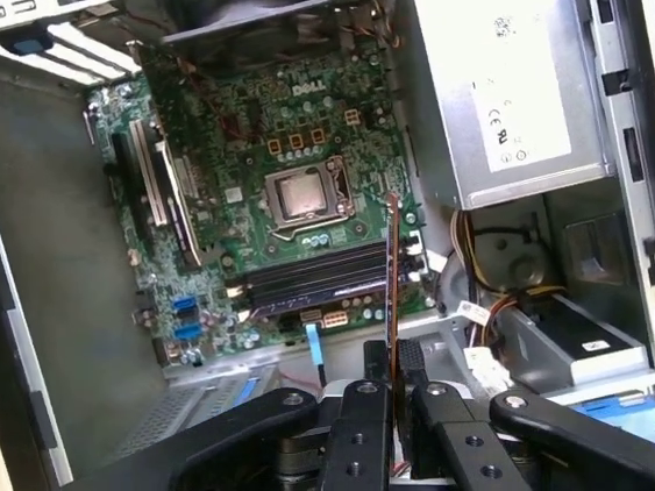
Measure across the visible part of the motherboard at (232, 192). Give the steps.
Actual size: about 24.3 cm
Opposite edges: (119, 215), (404, 159)
Apparent size = sqrt((404 - 119)^2 + (215 - 159)^2) = 290 px
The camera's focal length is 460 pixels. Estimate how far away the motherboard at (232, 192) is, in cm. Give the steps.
Depth = focal length * actual size / apparent size = 460 * 24.3 / 290 = 38.5 cm
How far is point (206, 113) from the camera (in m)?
0.378
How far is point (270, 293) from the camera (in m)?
0.381
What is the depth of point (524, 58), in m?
0.230
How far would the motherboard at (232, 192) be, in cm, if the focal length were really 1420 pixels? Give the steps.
Depth = focal length * actual size / apparent size = 1420 * 24.3 / 290 = 119.0 cm
